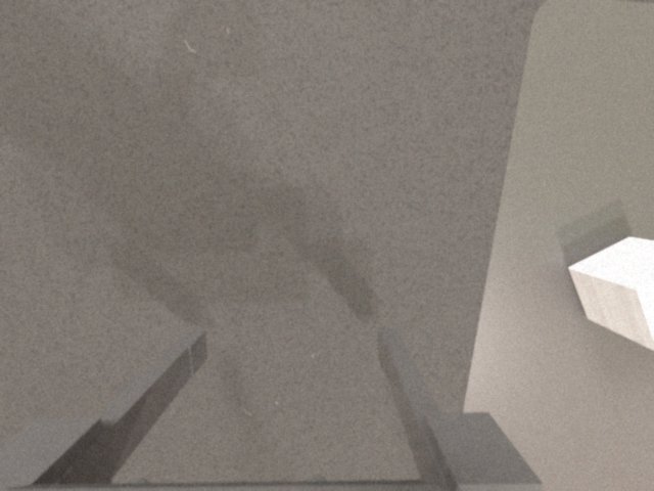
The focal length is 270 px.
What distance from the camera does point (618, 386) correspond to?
6.80 inches

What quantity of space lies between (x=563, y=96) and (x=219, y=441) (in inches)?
11.18

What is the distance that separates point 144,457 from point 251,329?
0.120 metres

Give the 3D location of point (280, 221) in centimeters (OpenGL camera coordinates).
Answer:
(-2.6, 1.3, -14.7)

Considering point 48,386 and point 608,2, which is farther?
point 48,386

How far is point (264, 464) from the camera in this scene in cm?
18.1

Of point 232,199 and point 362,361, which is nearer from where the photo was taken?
point 232,199

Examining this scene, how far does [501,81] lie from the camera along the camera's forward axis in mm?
135

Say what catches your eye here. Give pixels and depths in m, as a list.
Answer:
- cube (619, 288): 0.129 m

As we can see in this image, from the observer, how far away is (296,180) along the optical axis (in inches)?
5.63

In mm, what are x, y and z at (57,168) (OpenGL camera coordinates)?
(-141, 40, -140)

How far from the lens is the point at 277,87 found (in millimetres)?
134

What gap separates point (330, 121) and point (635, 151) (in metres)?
0.164

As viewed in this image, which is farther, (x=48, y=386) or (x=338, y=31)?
(x=48, y=386)

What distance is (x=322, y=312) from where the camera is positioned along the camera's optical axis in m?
0.159

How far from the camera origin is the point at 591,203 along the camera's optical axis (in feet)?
0.486

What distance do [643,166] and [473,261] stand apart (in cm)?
10.2

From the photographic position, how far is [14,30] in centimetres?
12.7
